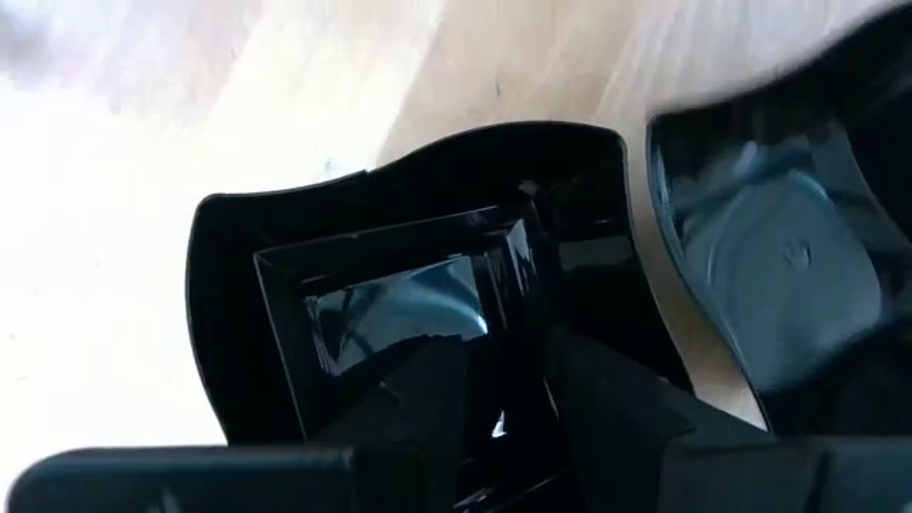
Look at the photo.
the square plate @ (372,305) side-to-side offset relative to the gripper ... left by 33 mm
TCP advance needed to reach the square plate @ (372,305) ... 13 mm
